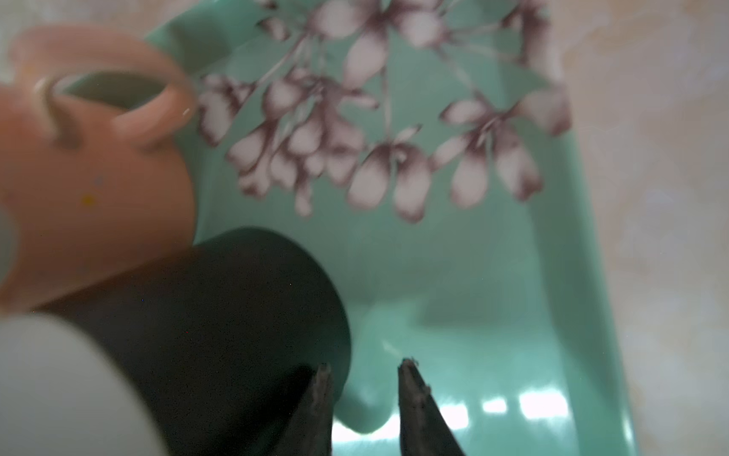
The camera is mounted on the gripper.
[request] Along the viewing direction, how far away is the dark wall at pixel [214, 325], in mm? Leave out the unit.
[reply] 76
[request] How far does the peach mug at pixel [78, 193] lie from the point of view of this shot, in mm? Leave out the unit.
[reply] 92
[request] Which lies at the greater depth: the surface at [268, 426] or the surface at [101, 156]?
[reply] surface at [101, 156]
